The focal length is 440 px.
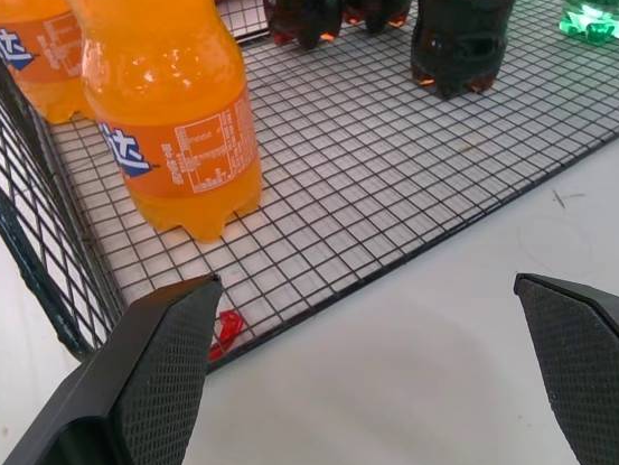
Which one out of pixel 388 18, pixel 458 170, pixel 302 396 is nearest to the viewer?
pixel 302 396

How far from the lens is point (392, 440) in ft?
0.467

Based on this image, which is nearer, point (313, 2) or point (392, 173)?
point (392, 173)

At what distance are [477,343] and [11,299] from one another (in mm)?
199

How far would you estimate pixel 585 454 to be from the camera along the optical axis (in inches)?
2.93

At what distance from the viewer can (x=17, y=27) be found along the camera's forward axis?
0.246 meters

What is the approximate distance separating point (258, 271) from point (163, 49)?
0.096 m

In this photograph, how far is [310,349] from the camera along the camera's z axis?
0.170 m

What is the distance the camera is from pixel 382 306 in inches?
7.13

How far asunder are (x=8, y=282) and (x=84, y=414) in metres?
0.182

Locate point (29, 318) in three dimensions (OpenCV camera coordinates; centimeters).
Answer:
(-11.9, 3.7, 19.0)

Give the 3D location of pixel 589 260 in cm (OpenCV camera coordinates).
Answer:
(12.4, 1.2, 18.9)

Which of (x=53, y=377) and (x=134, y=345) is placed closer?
(x=134, y=345)

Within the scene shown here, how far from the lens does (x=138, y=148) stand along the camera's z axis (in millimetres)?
173

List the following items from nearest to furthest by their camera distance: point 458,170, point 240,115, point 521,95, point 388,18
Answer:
point 240,115
point 458,170
point 521,95
point 388,18

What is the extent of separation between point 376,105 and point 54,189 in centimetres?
19.6

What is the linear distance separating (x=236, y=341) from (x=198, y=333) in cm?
8.7

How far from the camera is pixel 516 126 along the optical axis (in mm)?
263

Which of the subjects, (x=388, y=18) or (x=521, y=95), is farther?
(x=388, y=18)

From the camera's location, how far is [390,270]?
0.194 m

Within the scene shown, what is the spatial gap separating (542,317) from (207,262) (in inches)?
5.94

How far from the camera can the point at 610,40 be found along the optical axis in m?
0.333

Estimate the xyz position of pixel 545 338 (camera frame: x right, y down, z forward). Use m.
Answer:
(0.049, 0.022, 0.090)
